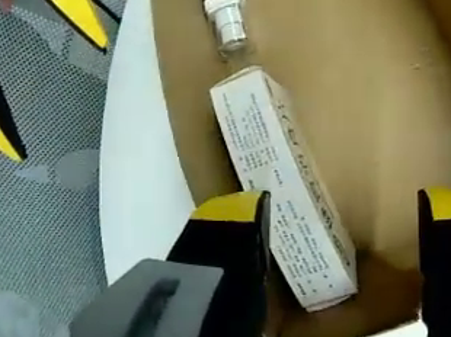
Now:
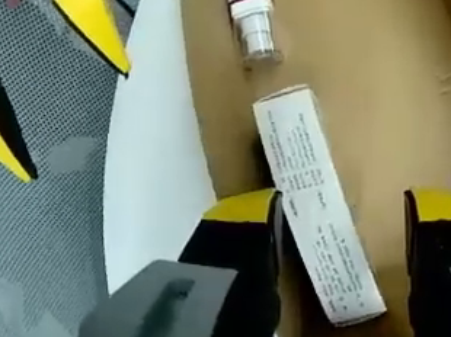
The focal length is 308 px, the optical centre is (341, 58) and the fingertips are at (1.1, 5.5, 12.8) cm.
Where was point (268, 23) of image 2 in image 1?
[240, 14]
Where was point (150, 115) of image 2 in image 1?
[136, 111]
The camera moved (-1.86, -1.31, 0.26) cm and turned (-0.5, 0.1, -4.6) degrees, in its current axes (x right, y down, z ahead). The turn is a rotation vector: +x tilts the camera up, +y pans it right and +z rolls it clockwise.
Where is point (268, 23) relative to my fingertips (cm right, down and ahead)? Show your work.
In image 1: (240, 14)
Lens distortion: too large to triangulate
Depth ~ 19.0 cm
Right of the camera = (x - centre x) * depth / focal length = (268 - 341) * 19.0 / 308 = -4.5 cm
Down from the camera = (y - centre y) * depth / focal length = (23 - 58) * 19.0 / 308 = -2.2 cm
From the fingertips = (right, down, depth) - fingertips = (-4.5, -2.2, 19.0) - (1.1, 5.5, 12.8) = (-5.6, -7.7, 6.2) cm
If I closed now, would that point be between the fingertips? no
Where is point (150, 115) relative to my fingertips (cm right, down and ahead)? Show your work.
In image 1: (136, 111)
Lens distortion: too large to triangulate
Depth ~ 19.8 cm
Right of the camera ~ -14.5 cm
Down from the camera ~ 4.3 cm
From the fingertips = (right, down, depth) - fingertips = (-14.5, 4.3, 19.8) - (1.1, 5.5, 12.8) = (-15.6, -1.2, 7.0) cm
If I closed now, would that point be between the fingertips? no
